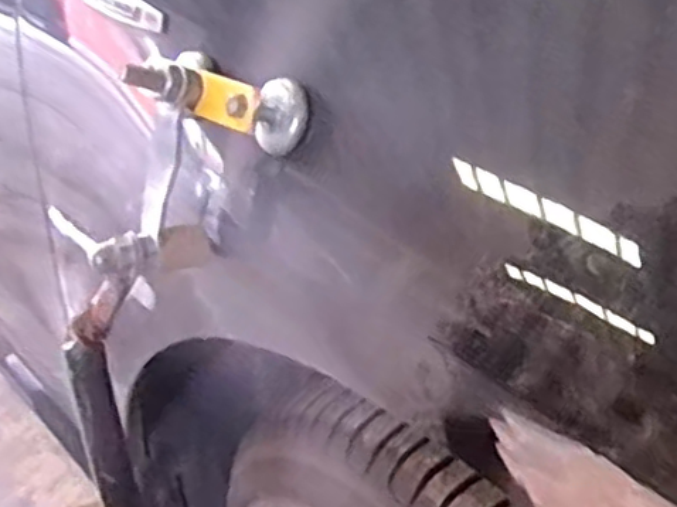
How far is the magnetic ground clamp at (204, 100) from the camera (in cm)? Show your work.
Opposite edges: (126, 66), (297, 148)
True size ≈ 8.7 cm
Apparent size = √((297 − 126)² + (148 − 66)²) = 190 px
Focal length ≈ 850 px
Depth = focal length × true size / apparent size = 850 × 8.7 / 190 = 38.9 cm
